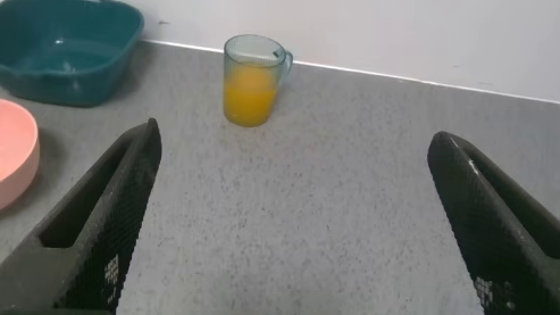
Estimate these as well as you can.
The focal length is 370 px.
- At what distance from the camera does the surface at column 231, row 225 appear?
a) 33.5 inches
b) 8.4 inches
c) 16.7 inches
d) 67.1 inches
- c
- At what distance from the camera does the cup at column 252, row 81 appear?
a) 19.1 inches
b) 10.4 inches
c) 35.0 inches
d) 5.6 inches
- a
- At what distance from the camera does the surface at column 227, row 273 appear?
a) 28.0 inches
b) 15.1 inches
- b
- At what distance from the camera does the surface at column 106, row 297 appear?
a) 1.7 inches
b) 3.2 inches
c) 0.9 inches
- b
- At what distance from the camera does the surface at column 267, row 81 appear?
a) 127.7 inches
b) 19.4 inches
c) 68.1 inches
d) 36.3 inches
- b
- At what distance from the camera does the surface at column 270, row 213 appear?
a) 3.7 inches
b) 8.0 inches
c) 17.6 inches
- c
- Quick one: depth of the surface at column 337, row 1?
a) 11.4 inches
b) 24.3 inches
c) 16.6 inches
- b
